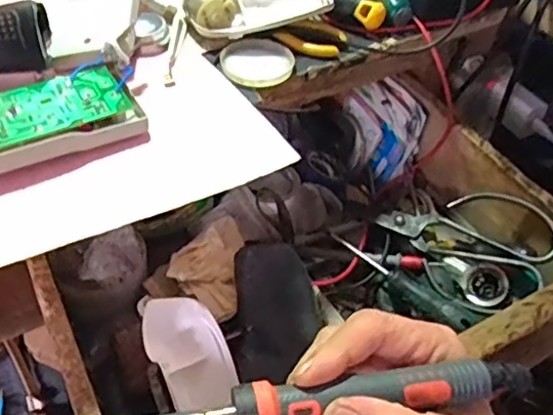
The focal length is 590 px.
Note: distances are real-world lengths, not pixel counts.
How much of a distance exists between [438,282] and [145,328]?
0.792ft

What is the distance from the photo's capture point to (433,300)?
0.485 metres

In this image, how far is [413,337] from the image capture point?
0.309m

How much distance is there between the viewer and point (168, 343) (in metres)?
0.417

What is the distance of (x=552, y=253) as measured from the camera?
0.483 metres

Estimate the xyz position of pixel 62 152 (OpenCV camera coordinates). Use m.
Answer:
(-0.134, -0.034, 0.356)

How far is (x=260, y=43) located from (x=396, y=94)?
180 millimetres

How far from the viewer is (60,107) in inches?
14.23

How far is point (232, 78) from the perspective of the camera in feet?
1.411

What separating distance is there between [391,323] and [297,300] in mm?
155

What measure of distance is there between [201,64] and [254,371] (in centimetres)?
22.6

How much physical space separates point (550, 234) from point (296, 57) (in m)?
0.249

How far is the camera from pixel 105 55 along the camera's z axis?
400 millimetres

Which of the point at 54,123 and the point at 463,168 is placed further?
the point at 463,168

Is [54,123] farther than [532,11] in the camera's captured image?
No

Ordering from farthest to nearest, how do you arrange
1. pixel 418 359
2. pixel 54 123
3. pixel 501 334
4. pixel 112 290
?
pixel 112 290, pixel 501 334, pixel 54 123, pixel 418 359

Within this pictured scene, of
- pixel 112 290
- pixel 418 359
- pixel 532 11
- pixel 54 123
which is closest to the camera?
pixel 418 359

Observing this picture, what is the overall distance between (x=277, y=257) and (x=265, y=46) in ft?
0.541

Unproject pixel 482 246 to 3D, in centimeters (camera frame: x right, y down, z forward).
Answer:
(17.1, 3.1, 52.1)

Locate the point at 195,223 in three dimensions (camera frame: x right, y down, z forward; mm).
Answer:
(-76, 15, 545)

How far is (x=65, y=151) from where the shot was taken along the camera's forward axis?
14.06 inches

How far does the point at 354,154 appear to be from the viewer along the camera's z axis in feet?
1.968

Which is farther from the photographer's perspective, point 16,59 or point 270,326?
point 270,326
